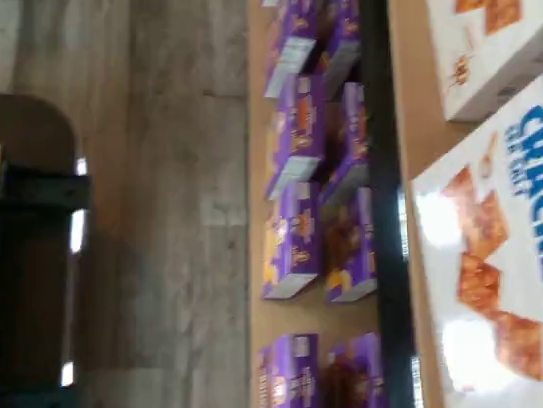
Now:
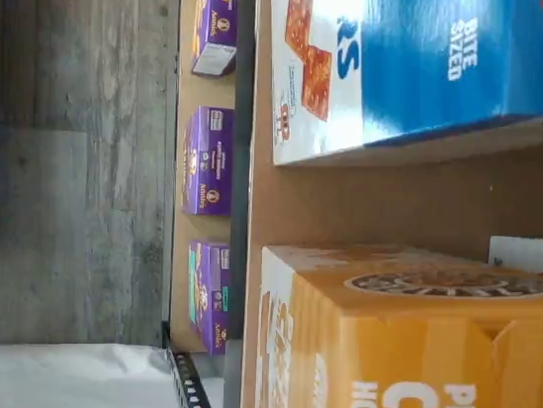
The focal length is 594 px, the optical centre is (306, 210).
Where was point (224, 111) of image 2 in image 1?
[309, 336]
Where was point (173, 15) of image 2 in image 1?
[240, 247]
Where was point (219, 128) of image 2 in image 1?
[306, 353]
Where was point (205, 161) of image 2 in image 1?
[295, 390]
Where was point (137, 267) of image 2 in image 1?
out of view
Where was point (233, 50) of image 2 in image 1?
[311, 278]
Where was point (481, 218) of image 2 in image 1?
out of view
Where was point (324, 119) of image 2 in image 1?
[539, 379]
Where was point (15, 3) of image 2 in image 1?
[98, 252]
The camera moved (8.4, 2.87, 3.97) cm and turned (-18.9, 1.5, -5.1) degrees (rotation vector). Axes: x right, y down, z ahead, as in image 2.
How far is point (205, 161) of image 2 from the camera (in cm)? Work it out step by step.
Match in image 1: (295, 390)
Lens distortion: small
Corrected for the turn = (295, 390) rotated by (18.9, -1.5, 5.1) degrees = (273, 187)
Parallax in x = 273 - 205 = 68 px
Pixels from centre = 273 - 306 = -33 px
Depth = (focal length * move right - pixels from centre * move ahead) / parallax = (594 * 8.4 - (-33) * 3.97) / 68 = (4989.6 - (-131.01)) / 68 = 5120.61 / 68 = 75.3 cm
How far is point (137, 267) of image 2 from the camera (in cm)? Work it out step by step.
Match in image 1: out of view, so can't triangulate
Depth by eye ~ 100.4 cm
